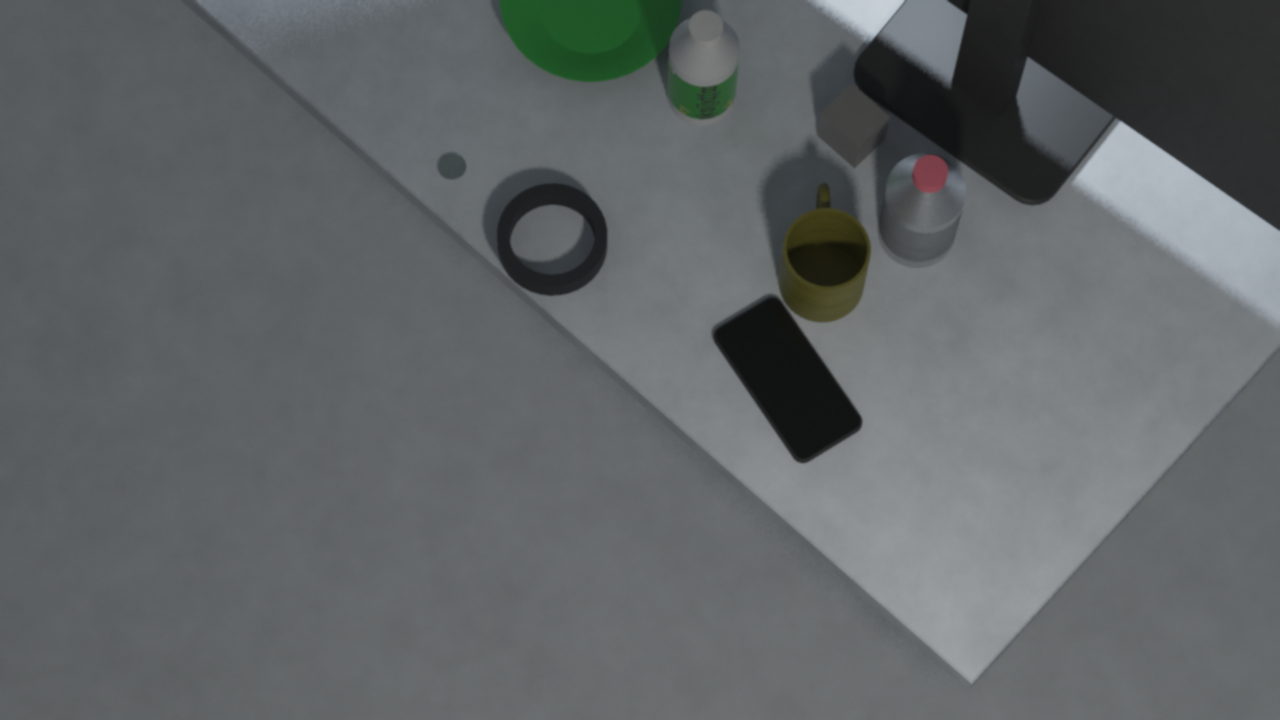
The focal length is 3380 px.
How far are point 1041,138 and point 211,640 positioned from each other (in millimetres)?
1095

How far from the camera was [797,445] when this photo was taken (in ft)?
9.702

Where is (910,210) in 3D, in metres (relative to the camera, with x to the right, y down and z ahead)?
(0.234, -0.129, 2.924)

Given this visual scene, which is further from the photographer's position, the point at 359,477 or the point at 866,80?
the point at 359,477

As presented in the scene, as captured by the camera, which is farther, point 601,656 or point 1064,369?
point 601,656

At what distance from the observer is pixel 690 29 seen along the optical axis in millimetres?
2937

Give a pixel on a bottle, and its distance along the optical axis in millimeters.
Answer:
(921, 210), 2921 millimeters

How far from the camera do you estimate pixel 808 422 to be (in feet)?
9.725

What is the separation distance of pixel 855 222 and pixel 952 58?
0.226 meters

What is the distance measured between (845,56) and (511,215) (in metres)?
0.347

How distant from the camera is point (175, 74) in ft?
12.479

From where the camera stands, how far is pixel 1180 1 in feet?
8.927

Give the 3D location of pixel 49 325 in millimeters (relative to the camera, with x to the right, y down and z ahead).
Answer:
(-647, -38, 3703)

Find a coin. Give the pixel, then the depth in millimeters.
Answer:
(452, 166), 3049 millimeters

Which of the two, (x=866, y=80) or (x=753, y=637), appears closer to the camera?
(x=866, y=80)

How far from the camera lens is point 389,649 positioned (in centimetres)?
358.5

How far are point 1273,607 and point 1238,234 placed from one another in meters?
0.700

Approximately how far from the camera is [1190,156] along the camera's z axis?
2934mm

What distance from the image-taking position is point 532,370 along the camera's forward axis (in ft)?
12.107
